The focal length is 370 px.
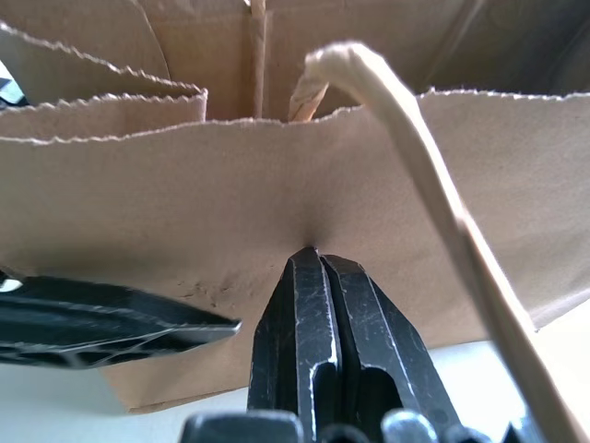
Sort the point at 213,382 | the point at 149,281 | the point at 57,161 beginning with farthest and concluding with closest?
1. the point at 213,382
2. the point at 149,281
3. the point at 57,161

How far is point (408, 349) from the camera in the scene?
62 millimetres

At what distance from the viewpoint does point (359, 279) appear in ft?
0.25

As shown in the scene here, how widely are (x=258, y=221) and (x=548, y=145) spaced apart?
2.83 inches

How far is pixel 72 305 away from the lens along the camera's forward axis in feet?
0.29

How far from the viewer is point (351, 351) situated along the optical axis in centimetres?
6.1

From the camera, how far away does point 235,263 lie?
0.10 metres

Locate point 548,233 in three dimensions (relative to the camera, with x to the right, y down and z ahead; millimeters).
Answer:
(86, 4, 120)

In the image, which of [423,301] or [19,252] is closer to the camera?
[19,252]

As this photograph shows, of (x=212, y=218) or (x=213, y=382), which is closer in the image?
(x=212, y=218)

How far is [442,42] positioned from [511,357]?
20.5cm

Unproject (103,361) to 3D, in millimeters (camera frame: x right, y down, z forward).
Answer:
(-51, 38, 97)

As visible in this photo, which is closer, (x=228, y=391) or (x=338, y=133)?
(x=338, y=133)

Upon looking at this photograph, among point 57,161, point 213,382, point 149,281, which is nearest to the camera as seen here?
point 57,161

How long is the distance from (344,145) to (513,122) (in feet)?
0.12

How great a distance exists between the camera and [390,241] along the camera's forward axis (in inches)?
4.02

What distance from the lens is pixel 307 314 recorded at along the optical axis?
64 mm

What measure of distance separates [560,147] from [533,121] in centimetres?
1.5

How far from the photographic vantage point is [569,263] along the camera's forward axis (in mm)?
140

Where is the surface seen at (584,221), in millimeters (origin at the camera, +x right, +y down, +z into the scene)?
(96, 0, 116)

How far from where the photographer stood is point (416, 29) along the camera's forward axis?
0.714 feet

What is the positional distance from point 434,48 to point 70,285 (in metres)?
0.24

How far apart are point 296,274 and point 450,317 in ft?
0.33
